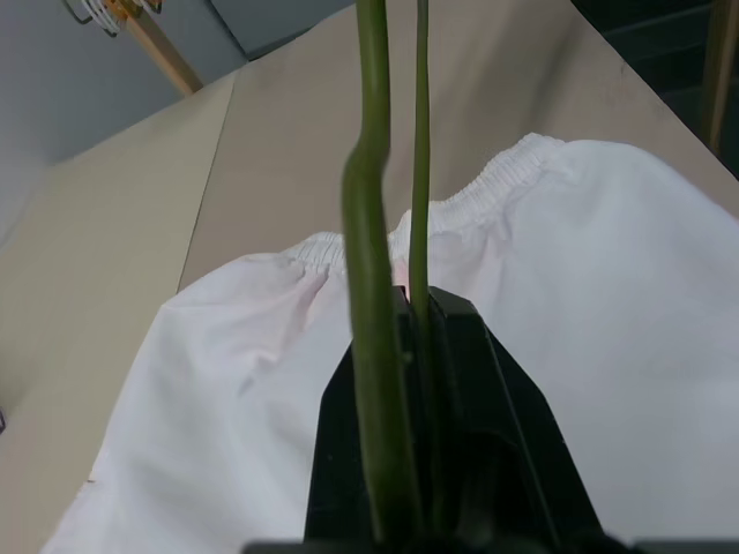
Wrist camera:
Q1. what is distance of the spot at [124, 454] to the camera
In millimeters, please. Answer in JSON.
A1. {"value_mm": 270}

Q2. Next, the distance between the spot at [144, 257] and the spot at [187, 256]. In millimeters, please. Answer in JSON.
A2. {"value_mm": 66}

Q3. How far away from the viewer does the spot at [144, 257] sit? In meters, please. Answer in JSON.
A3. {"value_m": 0.455}

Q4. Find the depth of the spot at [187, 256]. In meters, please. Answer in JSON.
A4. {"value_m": 0.422}

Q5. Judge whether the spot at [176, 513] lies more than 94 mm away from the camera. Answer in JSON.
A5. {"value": true}

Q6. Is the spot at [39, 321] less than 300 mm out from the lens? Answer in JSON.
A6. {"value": false}

